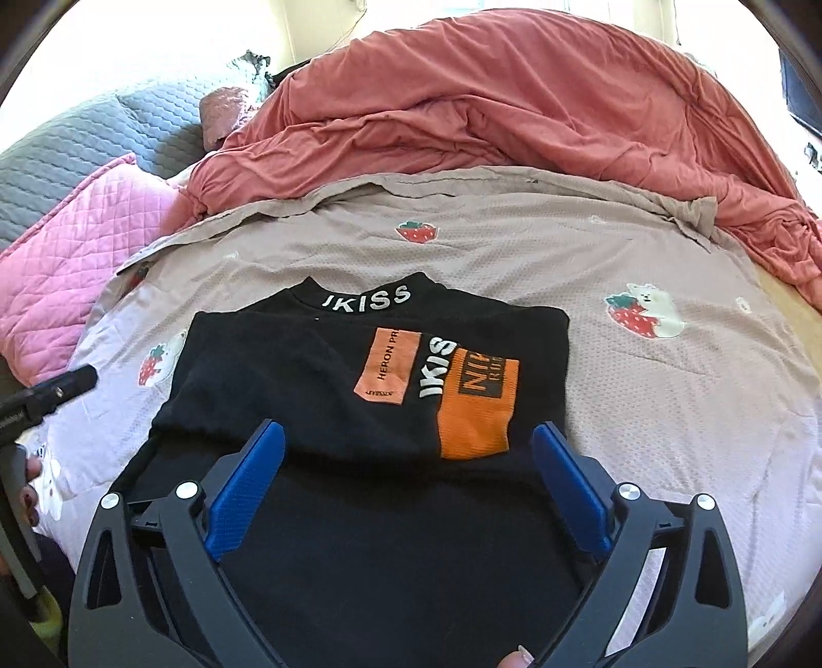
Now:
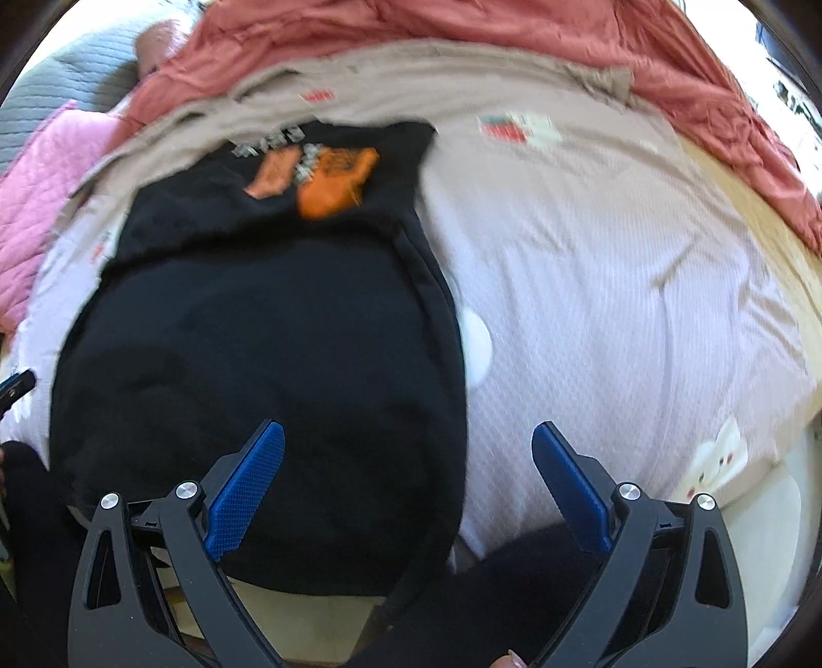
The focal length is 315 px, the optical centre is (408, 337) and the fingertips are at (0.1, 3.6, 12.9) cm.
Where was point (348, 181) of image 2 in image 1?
[497, 415]
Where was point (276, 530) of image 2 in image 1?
out of view
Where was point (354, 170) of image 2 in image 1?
[503, 398]
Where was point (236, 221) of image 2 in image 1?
[348, 443]
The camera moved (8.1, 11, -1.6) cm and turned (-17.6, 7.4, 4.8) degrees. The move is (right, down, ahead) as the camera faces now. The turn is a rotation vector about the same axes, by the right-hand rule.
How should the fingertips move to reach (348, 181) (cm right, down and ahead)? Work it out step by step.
Match in image 1: (497, 415)
Lens distortion: too large to triangulate
Depth: about 23.1 cm
Right of the camera: about -4.9 cm
Down from the camera: about -12.8 cm
From the fingertips = (right, down, depth) - fingertips = (-4.9, -12.8, 23.1) - (0.1, 3.6, 12.9) = (-5.0, -16.4, 10.2) cm
Between the fingers? no
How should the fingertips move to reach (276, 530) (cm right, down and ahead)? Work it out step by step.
Match in image 1: out of view, so can't triangulate
Depth: about 13.8 cm
Right of the camera: about -7.3 cm
Down from the camera: about 10.6 cm
From the fingertips = (right, down, depth) - fingertips = (-7.3, 10.6, 13.8) - (0.1, 3.6, 12.9) = (-7.4, 7.0, 0.9) cm
Between the fingers? no
